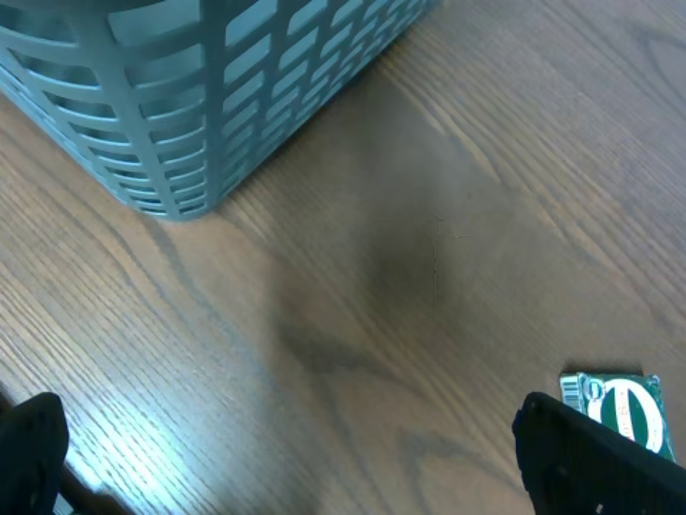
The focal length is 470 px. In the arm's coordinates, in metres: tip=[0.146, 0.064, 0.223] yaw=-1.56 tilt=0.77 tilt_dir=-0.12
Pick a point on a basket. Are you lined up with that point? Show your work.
Basket: at (167, 86)
Spot straight below the gripper: (240, 410)
Error right in the picture: about -0.038 m
Error up in the picture: about 0.108 m
Picture right, in the arm's axes = (cos(yaw), sin(yaw)) = (cos(-1.56), sin(-1.56)) = (0.011, -1.000)
Picture up, in the arm's axes = (-sin(yaw), cos(yaw)) = (1.000, 0.011)
Move = error right * picture right + error up * picture up = -0.038 * (0.011, -1.000) + 0.108 * (1.000, 0.011) = (0.108, 0.039) m
Goal = tip + move = (0.146, 0.064) + (0.108, 0.039) = (0.254, 0.103) m
Length of the move = sqrt(0.108^2 + 0.039^2) = 0.115 m
Lined up (within 0.02 m)? 0.115 >= 0.02, so no
